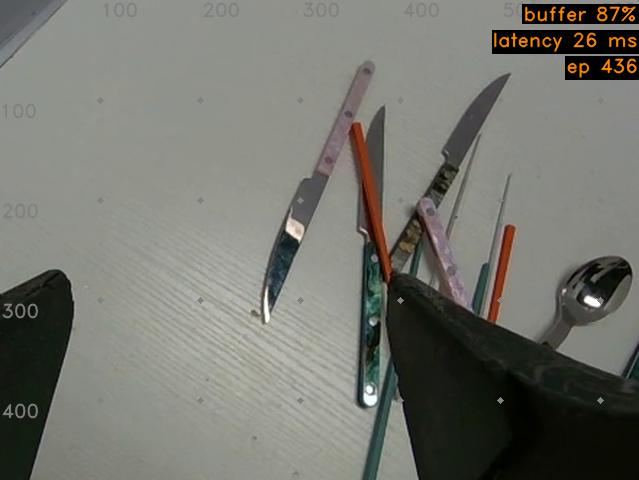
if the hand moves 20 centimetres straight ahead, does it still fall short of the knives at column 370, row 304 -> No
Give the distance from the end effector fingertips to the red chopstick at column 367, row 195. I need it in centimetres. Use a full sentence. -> Measured at the fingertips, my distance to the red chopstick at column 367, row 195 is 29.5 centimetres.
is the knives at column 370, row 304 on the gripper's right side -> Yes
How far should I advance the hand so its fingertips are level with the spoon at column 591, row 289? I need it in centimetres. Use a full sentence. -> To be level with the spoon at column 591, row 289, the gripper must still advance 14.8 centimetres.
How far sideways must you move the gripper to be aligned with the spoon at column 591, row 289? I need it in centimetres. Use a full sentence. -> The off-center distance of the spoon at column 591, row 289 from the gripper centerline is 26.2 centimetres to the right.
